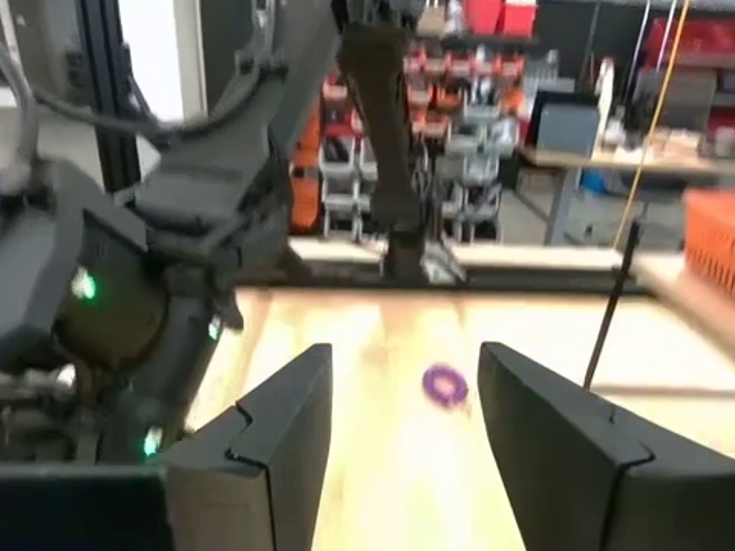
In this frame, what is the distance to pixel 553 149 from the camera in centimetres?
211.3

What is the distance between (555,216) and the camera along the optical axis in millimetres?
2562

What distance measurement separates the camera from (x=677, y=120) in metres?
3.019

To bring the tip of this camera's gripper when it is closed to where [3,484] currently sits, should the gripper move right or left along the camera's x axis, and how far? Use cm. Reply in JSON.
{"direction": "left", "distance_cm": 3.4}

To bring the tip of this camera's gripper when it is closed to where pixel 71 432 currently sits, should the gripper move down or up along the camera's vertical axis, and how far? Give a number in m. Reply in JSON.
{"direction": "down", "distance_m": 0.045}

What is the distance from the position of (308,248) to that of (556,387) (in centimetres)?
68.4

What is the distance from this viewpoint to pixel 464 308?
63.6 cm

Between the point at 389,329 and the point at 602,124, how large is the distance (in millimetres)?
1952

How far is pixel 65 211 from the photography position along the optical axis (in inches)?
6.50

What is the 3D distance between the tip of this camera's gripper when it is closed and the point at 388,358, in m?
0.421

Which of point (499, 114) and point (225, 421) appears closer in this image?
point (225, 421)

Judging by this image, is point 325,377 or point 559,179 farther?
point 559,179

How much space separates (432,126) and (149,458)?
6.928 feet

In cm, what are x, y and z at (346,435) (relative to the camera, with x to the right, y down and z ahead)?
(-1.8, 13.4, 41.5)

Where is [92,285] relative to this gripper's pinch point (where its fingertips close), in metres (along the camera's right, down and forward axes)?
(-0.108, -0.016, 0.068)

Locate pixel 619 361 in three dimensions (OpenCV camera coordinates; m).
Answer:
(0.273, 0.094, 0.543)

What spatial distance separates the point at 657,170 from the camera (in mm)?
2093

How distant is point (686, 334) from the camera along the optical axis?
605mm

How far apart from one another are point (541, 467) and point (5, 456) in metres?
0.194

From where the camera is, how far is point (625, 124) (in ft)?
8.705

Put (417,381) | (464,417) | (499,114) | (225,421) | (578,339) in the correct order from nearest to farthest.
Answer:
(225,421) → (464,417) → (417,381) → (578,339) → (499,114)

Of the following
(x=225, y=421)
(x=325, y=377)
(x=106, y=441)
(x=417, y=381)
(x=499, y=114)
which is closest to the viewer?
(x=225, y=421)

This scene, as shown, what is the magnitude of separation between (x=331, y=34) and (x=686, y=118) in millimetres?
3421

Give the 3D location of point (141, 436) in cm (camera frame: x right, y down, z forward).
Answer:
(-9.8, 7.0, 21.1)

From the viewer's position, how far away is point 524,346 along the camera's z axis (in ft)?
1.833

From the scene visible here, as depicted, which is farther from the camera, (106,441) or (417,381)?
(417,381)

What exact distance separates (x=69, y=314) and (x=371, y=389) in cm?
33.5
